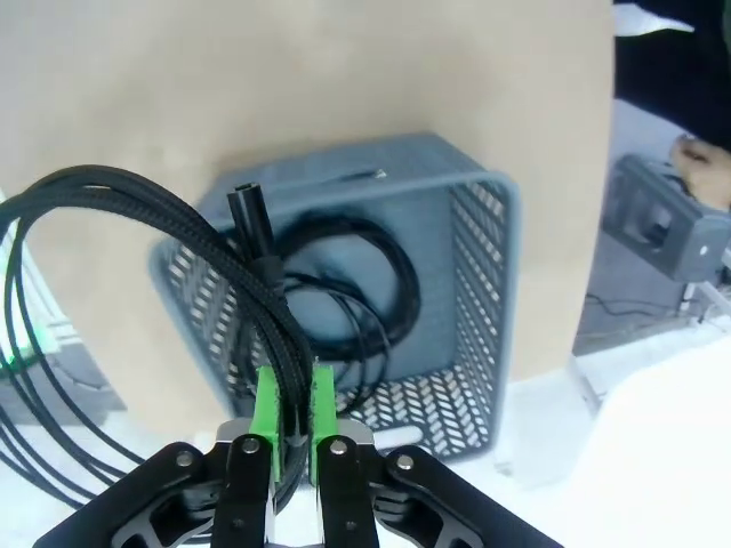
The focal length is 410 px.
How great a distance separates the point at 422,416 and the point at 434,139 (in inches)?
11.30

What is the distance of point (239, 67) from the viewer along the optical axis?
27.7cm

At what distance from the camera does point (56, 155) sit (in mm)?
285

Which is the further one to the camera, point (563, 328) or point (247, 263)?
point (563, 328)

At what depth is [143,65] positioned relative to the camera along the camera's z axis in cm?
26.1

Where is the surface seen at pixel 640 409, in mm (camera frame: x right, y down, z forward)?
(487, 221, 605)

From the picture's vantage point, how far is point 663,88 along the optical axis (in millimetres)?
492

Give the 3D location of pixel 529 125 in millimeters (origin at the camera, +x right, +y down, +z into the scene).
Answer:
(143, -140, 327)

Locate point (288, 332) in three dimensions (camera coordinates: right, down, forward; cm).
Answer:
(-2.5, 1.6, 13.4)

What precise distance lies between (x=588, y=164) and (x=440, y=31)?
19.2 cm

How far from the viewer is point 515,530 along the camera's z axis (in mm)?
73

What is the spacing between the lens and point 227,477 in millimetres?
84

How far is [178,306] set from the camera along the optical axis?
0.248m

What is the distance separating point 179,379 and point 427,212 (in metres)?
0.339

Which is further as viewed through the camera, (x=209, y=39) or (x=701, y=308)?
(x=701, y=308)

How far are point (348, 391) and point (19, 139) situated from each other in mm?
445

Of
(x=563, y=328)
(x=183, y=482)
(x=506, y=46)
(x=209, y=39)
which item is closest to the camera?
(x=183, y=482)

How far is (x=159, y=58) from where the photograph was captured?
0.855 ft

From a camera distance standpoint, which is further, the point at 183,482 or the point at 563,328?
the point at 563,328

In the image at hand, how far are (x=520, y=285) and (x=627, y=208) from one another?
3.980 ft

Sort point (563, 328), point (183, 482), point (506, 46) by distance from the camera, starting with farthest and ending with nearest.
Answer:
point (563, 328) > point (506, 46) > point (183, 482)

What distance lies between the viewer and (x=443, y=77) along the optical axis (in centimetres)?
30.0

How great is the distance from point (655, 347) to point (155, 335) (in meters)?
2.151
